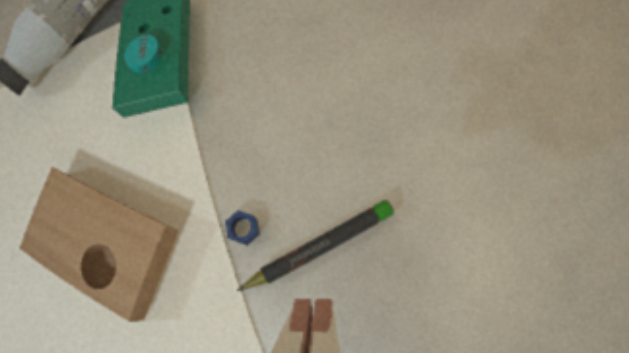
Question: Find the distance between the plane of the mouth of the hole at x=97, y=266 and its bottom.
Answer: About 1.4 centimetres

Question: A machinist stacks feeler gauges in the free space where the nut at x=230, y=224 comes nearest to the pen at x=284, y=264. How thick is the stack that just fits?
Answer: About 1.5 centimetres

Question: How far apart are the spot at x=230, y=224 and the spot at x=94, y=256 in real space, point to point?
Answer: About 8.8 centimetres

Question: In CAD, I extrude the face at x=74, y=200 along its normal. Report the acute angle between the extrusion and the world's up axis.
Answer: About 0°

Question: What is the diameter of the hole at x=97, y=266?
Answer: About 2.5 centimetres

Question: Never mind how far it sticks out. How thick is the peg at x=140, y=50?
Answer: About 2.3 centimetres

